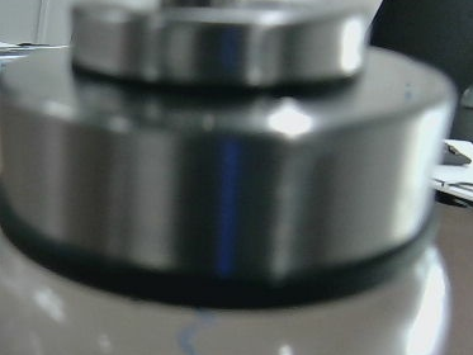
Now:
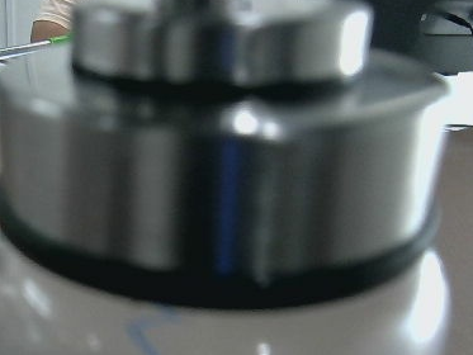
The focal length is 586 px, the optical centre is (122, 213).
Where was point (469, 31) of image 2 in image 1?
out of view
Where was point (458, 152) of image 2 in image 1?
out of view
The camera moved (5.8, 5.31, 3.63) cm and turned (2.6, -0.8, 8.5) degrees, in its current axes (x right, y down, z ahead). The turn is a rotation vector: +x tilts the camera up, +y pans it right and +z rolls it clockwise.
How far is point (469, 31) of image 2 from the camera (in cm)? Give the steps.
Match in image 1: out of view, so can't triangulate
Estimated depth ≈ 75.2 cm
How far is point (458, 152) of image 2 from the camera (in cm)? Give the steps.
Match in image 1: out of view, so can't triangulate
Estimated depth ≈ 58.7 cm
